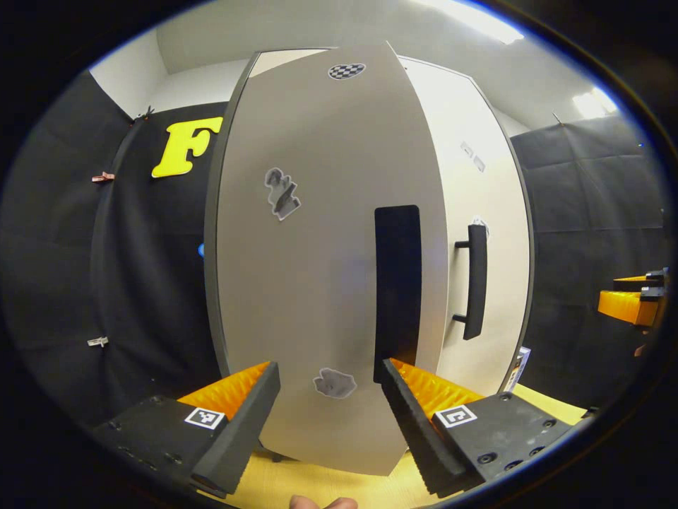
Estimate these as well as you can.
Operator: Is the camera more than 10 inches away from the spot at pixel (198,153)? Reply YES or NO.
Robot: YES
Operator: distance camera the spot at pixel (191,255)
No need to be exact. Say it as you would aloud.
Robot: Twenty-seven inches
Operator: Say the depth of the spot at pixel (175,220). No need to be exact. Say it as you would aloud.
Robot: Twenty-six inches
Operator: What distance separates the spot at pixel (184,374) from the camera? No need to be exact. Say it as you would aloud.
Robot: Twenty-five inches
